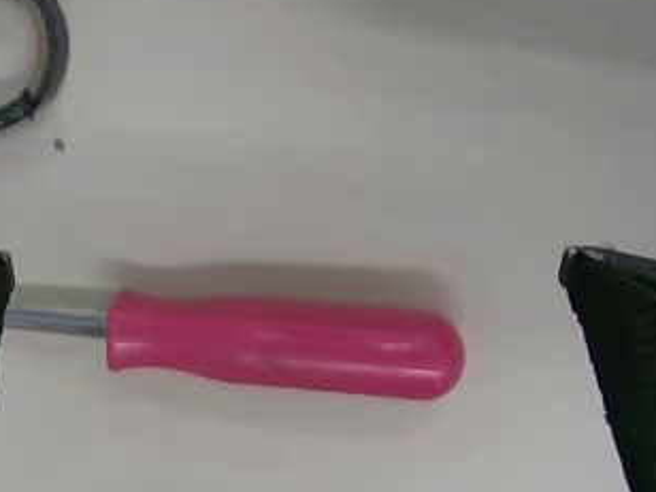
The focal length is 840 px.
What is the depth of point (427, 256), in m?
0.219
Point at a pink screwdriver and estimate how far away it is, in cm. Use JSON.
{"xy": [267, 343], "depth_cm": 21.9}
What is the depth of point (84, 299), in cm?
24.0
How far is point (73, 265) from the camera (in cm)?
23.8
